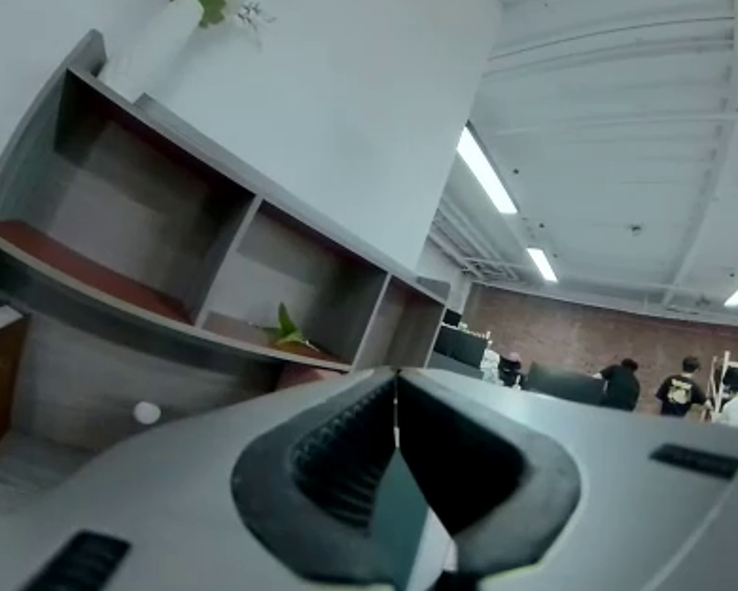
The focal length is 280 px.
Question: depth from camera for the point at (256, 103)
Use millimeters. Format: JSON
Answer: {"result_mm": 451}

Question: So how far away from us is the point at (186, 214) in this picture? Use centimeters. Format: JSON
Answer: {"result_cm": 43.3}

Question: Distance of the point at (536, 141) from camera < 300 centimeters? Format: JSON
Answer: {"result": true}

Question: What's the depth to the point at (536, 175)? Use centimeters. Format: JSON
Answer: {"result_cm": 227.2}

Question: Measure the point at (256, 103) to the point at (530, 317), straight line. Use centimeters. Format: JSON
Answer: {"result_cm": 541.5}

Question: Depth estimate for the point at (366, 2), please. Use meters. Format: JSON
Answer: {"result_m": 0.503}

